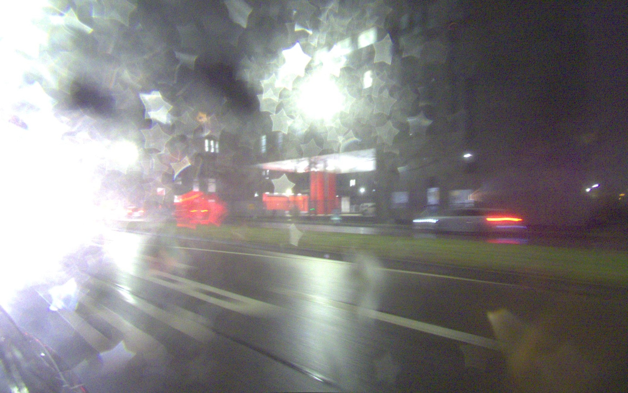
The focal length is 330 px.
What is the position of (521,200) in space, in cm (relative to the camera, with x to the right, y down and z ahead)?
(1592, 35, 2450)

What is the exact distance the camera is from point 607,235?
17088mm

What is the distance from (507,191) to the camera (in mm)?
25108

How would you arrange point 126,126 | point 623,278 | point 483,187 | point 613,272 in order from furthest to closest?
1. point 126,126
2. point 483,187
3. point 613,272
4. point 623,278

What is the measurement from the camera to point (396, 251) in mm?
8598

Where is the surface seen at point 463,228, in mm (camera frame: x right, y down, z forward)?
(8107, 1691, 17136)

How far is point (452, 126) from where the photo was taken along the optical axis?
23.8m

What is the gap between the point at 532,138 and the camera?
24106 mm

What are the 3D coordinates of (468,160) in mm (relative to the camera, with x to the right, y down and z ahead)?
(13212, -2810, 27033)

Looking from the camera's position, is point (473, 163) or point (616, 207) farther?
point (616, 207)

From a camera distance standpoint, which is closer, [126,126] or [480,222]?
[480,222]

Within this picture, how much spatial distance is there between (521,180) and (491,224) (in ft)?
36.2

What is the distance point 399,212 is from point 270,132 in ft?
68.9

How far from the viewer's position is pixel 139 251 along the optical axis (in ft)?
34.2

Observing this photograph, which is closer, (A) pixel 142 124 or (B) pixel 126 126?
(A) pixel 142 124

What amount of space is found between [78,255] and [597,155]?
22.9 metres

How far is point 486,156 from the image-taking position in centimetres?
2616

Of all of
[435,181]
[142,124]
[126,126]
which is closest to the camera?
[435,181]

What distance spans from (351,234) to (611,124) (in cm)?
1427

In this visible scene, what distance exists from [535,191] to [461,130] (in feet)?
23.6

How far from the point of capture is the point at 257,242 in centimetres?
1067

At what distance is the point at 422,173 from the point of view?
29614 mm

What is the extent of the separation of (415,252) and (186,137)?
6325cm
